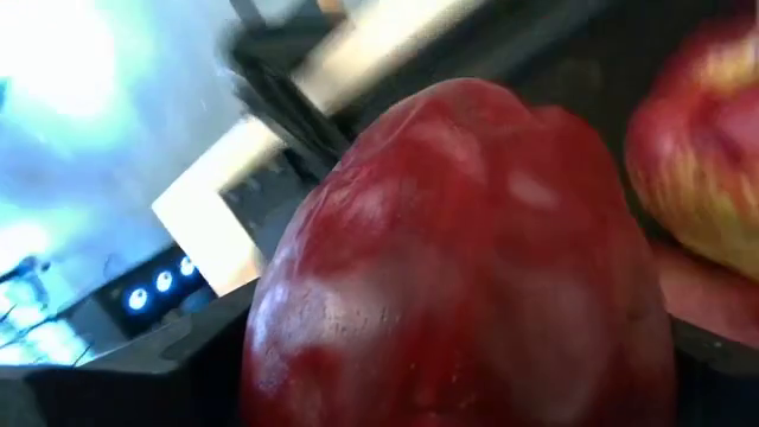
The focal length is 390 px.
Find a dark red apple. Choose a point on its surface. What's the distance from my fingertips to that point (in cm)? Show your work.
Where the fingertips would meet: pixel (418, 284), depth ≈ 11.0 cm
Dark red apple: pixel (457, 261), depth ≈ 5.6 cm
Ahead = object depth − fingertip depth = 5.6 − 11.0 = -5.4 cm
Right of the fingertips ≈ 0.1 cm
Down from the fingertips ≈ -1.3 cm
Distance = √(ahead² + right² + down²) = √((-5.4)² + 0.1² + (-1.3)²) = 5.6 cm
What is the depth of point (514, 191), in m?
0.06
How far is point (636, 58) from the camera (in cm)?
12.6
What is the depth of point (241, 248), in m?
0.28
